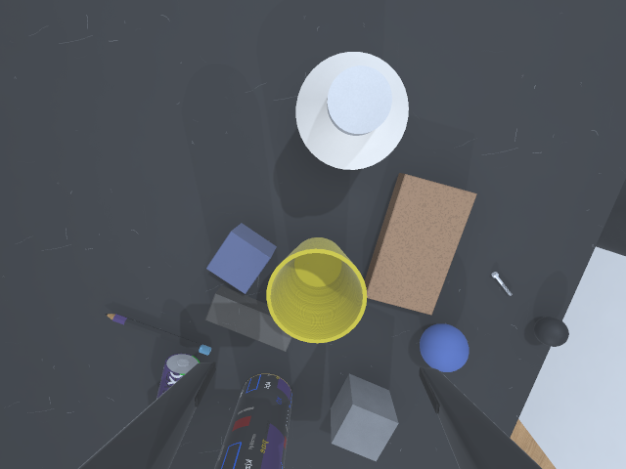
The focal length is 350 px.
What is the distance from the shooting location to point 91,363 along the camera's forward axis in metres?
0.36

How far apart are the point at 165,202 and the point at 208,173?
5.0 cm

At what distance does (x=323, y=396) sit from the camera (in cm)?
36.0

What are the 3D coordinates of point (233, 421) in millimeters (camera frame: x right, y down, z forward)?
(-69, 161, 300)

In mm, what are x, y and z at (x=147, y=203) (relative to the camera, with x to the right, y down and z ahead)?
(-154, -29, 322)

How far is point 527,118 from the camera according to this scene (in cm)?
29.7

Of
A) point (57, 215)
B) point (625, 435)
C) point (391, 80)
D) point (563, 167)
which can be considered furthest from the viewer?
point (625, 435)

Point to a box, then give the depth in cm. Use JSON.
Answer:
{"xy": [417, 242], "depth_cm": 29.8}

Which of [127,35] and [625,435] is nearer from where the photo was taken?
[127,35]

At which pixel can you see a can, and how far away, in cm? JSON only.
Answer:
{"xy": [258, 426], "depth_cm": 28.3}

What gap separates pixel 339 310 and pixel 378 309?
0.07 meters

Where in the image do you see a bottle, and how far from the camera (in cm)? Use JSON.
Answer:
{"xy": [352, 110], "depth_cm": 16.2}

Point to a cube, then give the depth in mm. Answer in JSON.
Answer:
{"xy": [242, 258], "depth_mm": 290}

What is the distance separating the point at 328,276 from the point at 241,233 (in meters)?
0.09

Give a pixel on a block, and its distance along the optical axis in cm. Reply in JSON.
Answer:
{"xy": [246, 318], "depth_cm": 32.0}

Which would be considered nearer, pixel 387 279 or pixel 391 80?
pixel 391 80

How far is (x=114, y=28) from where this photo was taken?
0.29 meters

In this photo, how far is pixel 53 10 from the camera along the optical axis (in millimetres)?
289

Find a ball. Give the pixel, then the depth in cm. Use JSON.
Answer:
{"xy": [444, 348], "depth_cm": 30.2}

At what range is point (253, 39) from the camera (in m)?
0.29

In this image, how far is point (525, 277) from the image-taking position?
32.7cm

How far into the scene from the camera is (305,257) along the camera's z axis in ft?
1.07

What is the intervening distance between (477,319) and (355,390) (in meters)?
0.14
